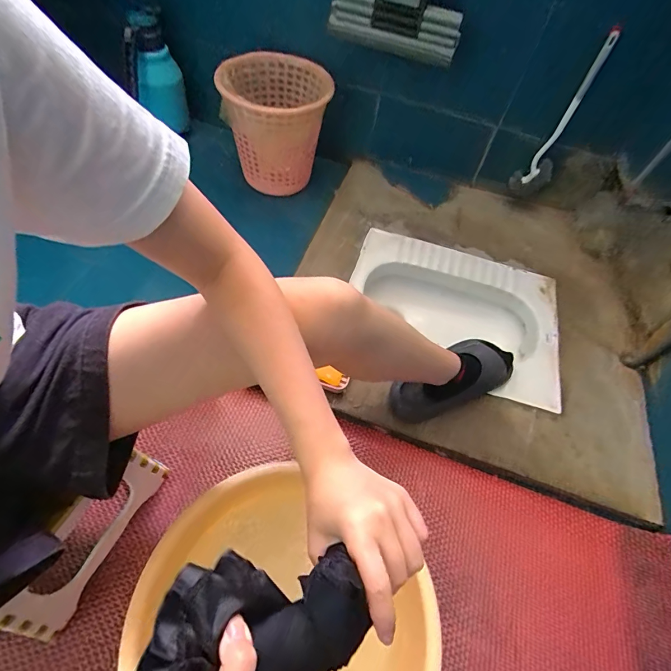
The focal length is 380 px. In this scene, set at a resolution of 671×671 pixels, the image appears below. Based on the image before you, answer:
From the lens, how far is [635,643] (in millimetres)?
587

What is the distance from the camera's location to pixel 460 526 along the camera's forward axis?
0.668m

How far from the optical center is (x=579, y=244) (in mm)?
1017

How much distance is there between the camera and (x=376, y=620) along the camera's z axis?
9.82 inches

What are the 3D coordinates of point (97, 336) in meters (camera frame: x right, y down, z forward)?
(-0.242, 0.001, 0.390)

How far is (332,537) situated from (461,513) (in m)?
0.480

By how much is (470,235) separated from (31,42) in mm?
1035

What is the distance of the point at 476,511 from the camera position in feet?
2.251

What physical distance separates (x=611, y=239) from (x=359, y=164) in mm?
696

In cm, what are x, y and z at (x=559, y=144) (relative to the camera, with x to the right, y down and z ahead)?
(61.7, -52.5, 105.7)

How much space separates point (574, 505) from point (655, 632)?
0.192 m

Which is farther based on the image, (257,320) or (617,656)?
(617,656)

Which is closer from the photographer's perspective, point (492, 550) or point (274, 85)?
point (492, 550)

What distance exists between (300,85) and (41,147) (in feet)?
3.253

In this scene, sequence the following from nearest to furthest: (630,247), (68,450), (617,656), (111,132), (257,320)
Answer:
1. (111,132)
2. (257,320)
3. (68,450)
4. (617,656)
5. (630,247)

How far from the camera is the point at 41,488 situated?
36.3 centimetres

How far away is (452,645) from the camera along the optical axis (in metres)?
0.565

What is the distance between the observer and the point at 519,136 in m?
1.052

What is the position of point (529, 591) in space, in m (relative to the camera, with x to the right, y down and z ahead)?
(0.315, 0.415, 0.623)

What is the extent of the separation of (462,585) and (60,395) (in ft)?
2.073

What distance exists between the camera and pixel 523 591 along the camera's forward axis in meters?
0.622

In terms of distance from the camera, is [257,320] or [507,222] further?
[507,222]

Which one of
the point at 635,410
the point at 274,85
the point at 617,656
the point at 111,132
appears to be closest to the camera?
the point at 111,132
